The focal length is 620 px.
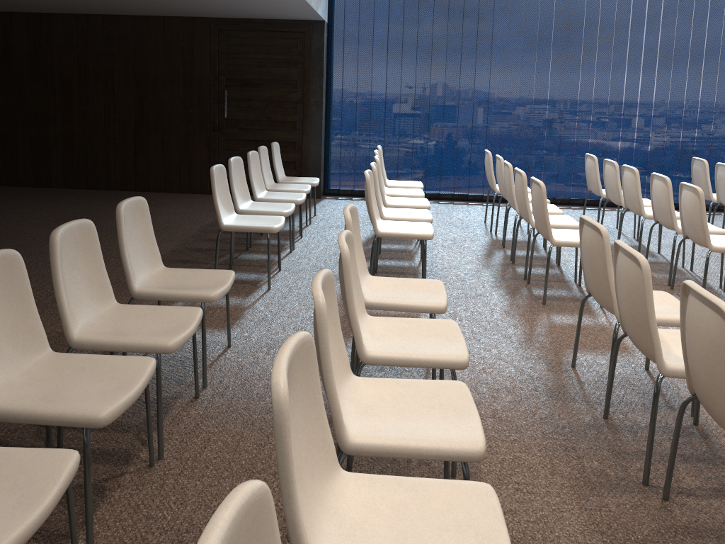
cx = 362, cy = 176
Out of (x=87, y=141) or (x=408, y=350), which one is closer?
(x=408, y=350)

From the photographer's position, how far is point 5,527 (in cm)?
143

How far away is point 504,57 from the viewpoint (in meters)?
8.60

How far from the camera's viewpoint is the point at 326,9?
8.50 metres

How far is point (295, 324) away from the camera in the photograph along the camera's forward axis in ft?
13.1

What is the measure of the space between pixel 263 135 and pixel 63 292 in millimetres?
6302

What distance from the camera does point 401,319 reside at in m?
2.82

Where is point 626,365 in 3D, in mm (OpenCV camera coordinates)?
(1503, 1077, 3536)

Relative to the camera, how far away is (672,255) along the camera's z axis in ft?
16.7

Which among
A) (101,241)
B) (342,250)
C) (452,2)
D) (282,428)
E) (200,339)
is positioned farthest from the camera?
(452,2)

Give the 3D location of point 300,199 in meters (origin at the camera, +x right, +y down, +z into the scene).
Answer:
(-0.59, 0.22, 5.92)

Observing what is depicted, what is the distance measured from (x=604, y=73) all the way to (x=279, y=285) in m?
5.92

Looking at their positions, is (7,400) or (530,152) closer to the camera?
(7,400)

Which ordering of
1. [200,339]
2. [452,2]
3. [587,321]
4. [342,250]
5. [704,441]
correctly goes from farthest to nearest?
[452,2] → [587,321] → [200,339] → [704,441] → [342,250]

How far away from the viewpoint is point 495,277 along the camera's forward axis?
204 inches

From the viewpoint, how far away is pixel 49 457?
66.4 inches

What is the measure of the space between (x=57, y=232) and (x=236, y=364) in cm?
130

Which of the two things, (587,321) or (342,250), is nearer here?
(342,250)

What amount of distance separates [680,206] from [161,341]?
4090 millimetres

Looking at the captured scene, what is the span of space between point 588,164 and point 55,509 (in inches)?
244

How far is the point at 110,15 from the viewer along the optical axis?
8.56 meters

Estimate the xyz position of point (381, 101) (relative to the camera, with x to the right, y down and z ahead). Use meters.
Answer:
(0.27, -1.05, 8.76)

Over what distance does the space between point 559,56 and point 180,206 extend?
5.45 meters
